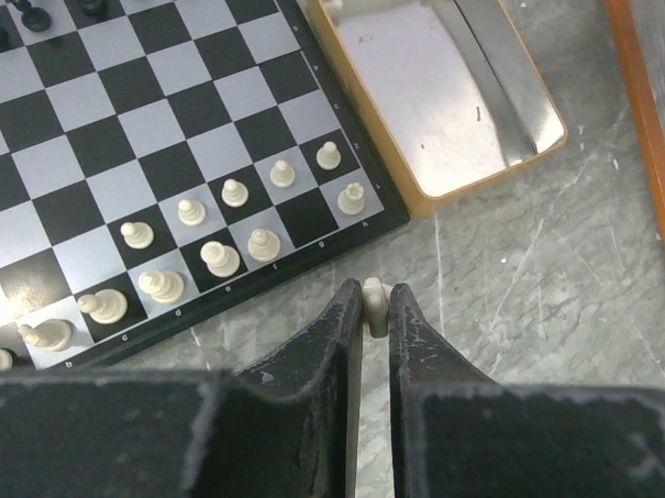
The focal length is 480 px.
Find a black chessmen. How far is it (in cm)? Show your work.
Pixel: (36, 20)
Edges: (13, 4), (48, 27)
Size in the image = sqrt((48 - 13)^2 + (27 - 4)^2) = 42 px
Real size: about 2.5 cm
Distance from the camera = focal length * real size / size in the image = 480 * 2.5 / 42 = 28.6 cm
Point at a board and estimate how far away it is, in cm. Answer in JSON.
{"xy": [150, 101], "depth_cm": 30.5}
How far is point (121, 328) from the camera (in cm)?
27.6
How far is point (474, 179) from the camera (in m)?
0.35
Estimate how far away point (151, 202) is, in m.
0.29
